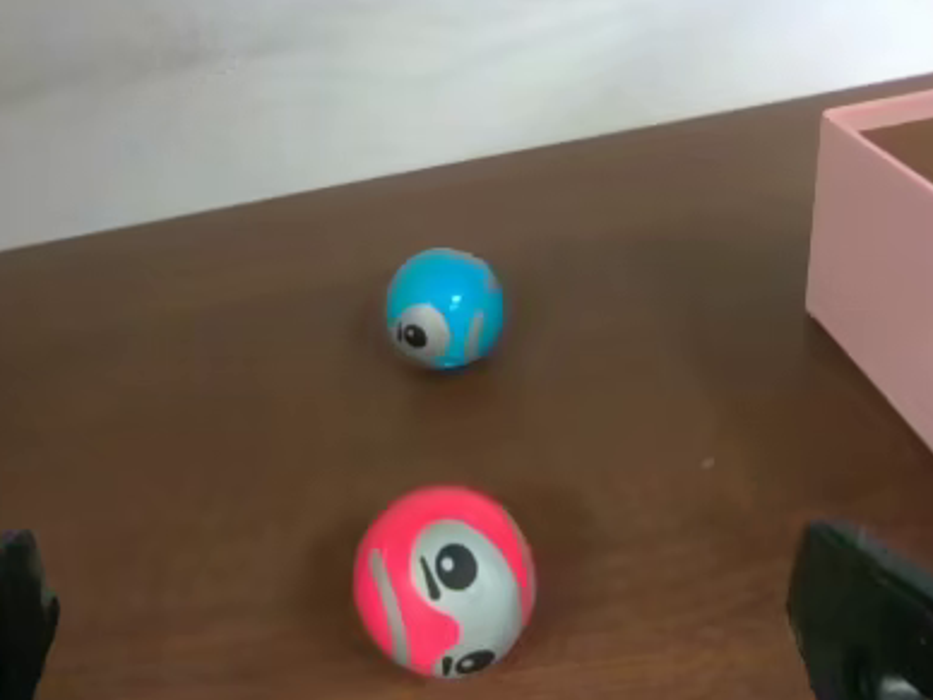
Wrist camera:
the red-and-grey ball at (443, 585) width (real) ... 54 mm
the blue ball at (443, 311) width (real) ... 56 mm
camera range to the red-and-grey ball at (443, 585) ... 225 mm
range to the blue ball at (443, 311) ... 365 mm
